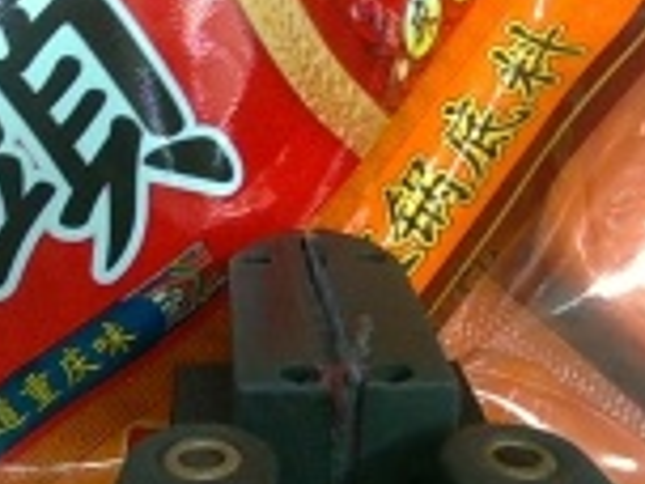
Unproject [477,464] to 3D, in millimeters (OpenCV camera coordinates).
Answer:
(12, 17, 72)

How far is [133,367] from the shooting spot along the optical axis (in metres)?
0.106

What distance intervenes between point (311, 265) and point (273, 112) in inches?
1.02

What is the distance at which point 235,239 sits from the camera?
11.5 centimetres

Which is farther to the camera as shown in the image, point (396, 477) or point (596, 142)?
point (596, 142)

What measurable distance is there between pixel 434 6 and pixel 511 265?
0.036 m

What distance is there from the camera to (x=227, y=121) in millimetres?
116

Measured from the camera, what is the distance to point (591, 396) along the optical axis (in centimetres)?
11.3

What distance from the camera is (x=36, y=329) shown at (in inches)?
4.11

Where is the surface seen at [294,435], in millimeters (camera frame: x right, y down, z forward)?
(-3, 16, 78)

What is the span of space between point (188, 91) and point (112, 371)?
0.036 m

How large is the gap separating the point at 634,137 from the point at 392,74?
34 mm

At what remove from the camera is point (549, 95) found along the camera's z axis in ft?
0.414

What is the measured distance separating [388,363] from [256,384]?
12 mm

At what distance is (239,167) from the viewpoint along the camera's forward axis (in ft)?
0.381

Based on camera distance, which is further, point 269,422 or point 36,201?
point 36,201

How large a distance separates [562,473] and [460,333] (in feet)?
0.148

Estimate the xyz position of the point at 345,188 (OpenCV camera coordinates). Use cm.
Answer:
(0.3, -0.7, 12.0)

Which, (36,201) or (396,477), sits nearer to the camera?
(396,477)

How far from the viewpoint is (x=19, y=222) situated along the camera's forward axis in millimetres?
107

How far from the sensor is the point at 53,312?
105 mm
